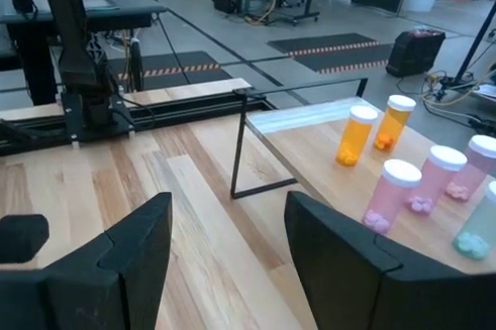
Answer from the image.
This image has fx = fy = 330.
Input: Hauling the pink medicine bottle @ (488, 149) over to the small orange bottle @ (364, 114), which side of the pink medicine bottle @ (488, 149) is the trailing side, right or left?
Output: right
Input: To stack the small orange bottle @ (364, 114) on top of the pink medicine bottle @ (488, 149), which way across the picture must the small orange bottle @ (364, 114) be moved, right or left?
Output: right
